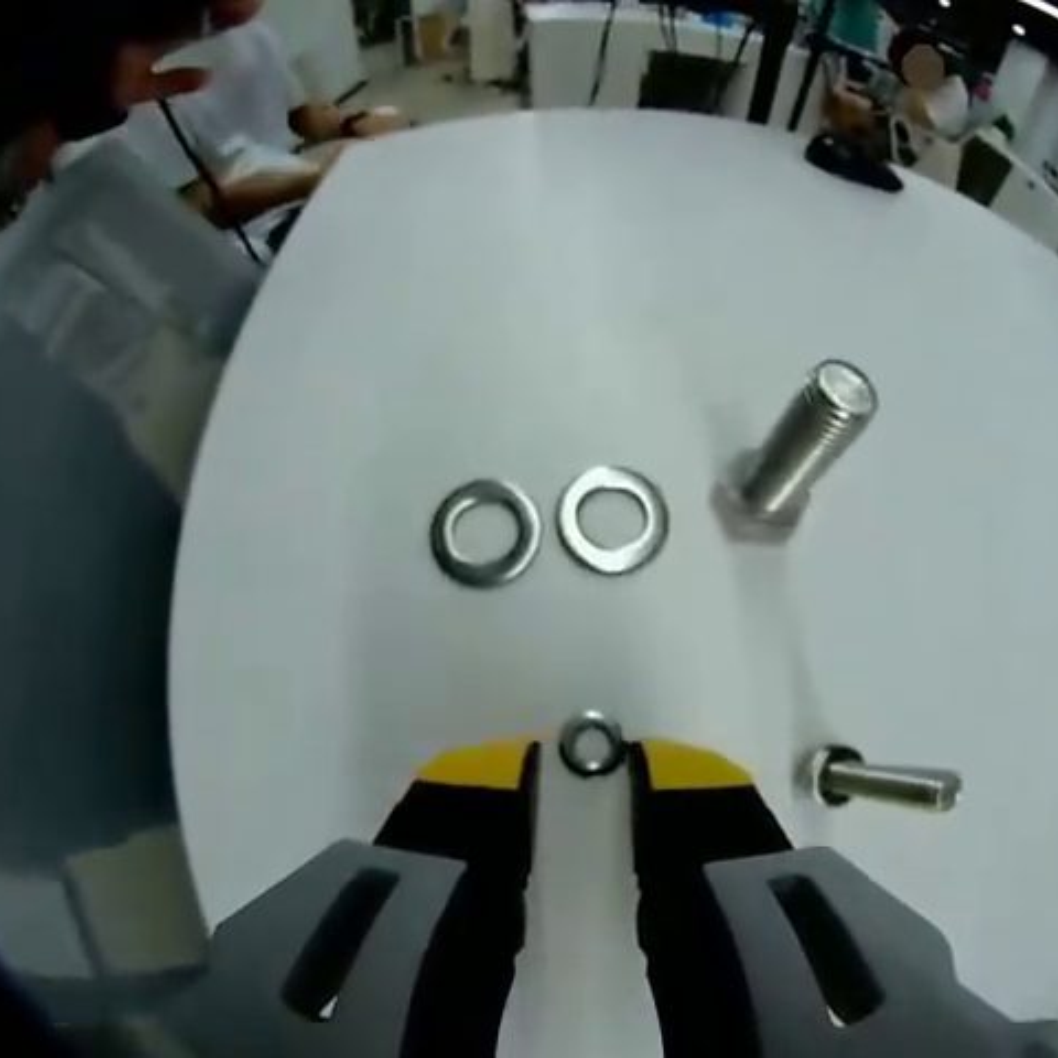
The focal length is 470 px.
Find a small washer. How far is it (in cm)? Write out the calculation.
Position in the image: (479, 494)
Opposite edges: (446, 574), (525, 494)
Span in the image = sqrt((525 - 446)^2 + (574 - 494)^2) = 112 px
Actual span: about 3.5 cm
Depth = focal length * actual span / span in the image = 470 * 3.5 / 112 = 14.7 cm
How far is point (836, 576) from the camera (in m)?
0.139
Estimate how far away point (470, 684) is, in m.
0.128
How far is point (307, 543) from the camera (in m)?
0.144
